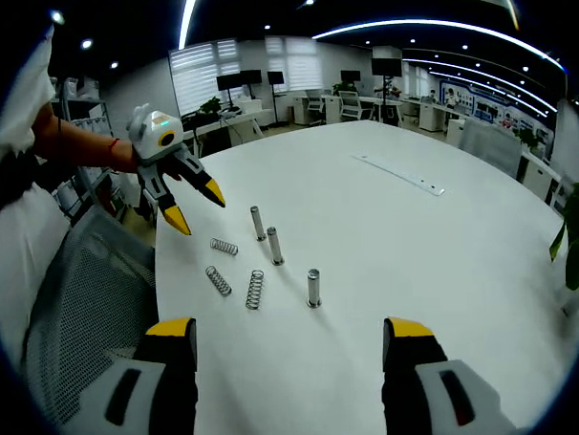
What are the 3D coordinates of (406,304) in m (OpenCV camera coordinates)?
(0.140, 0.102, 0.195)

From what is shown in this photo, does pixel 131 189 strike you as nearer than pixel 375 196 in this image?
No

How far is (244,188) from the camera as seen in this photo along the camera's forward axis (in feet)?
1.574

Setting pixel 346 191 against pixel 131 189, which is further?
pixel 131 189

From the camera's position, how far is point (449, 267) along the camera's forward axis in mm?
221

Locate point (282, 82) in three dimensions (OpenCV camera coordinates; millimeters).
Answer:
(-178, -3293, 4116)

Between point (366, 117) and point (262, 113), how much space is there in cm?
217.0

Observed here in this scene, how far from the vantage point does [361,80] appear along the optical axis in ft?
15.771

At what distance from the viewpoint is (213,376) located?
0.152 metres

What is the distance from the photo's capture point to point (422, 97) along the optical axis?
4.066 metres

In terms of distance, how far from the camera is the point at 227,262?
28.9 cm

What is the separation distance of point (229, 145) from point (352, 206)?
2871mm

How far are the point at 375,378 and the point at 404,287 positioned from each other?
122 millimetres

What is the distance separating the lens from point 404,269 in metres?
0.236

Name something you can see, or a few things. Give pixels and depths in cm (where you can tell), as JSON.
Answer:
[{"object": "mesh chair", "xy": [76, 306]}, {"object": "pins", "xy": [312, 287], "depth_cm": 19.2}]

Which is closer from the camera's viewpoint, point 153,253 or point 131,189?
point 153,253

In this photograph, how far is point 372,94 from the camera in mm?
4755

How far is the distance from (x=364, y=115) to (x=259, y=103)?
208.4 cm
